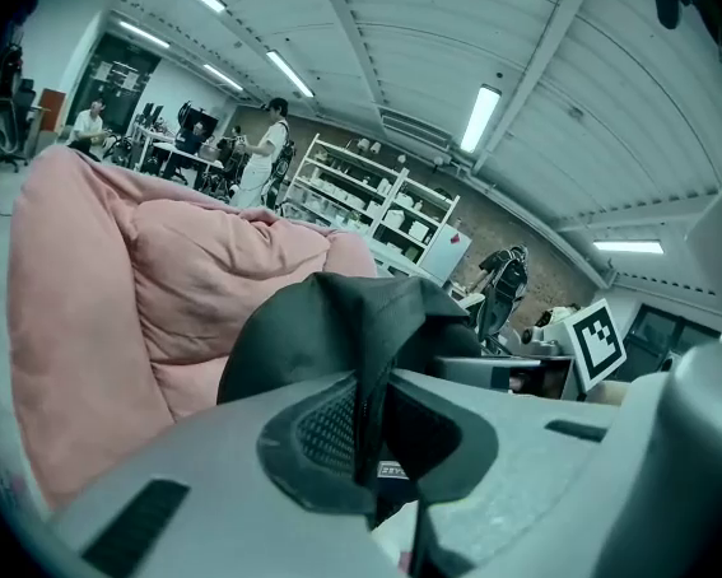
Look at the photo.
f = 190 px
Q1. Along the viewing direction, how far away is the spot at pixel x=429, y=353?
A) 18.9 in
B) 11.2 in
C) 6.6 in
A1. C)

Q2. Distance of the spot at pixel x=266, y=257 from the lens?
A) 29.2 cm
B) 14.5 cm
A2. A)

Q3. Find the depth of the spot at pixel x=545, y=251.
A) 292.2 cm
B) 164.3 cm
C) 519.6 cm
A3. A)

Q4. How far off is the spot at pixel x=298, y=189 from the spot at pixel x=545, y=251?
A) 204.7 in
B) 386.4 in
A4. A)

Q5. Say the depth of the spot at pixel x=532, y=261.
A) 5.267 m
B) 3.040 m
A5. B)

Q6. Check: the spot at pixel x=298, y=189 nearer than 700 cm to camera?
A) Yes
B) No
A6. A)

